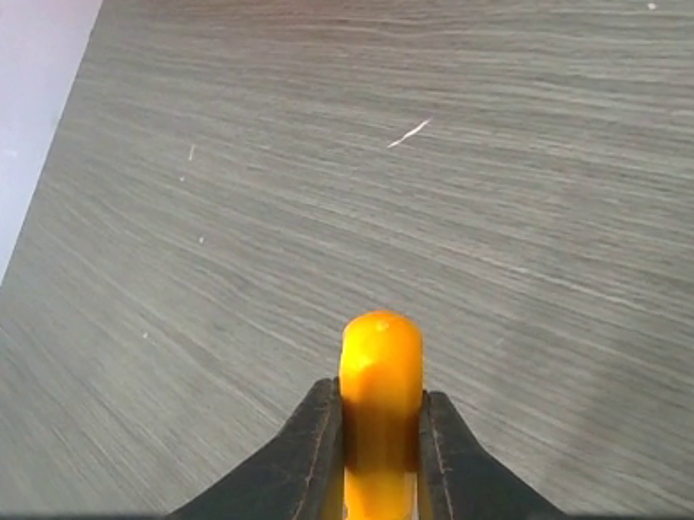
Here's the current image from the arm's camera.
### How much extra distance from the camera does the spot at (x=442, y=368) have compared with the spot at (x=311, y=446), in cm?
16.8 cm farther.

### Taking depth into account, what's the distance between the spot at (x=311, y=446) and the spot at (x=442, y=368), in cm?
About 17.4 cm.

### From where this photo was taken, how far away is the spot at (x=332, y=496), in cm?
Maybe 9.5 cm.

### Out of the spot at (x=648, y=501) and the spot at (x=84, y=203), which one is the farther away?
It would be the spot at (x=84, y=203).

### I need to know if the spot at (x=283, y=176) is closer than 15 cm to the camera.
No.

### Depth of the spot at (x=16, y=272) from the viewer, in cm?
61.6 cm, roughly.

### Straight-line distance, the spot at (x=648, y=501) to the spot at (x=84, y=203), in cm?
It comes to 47.0 cm.

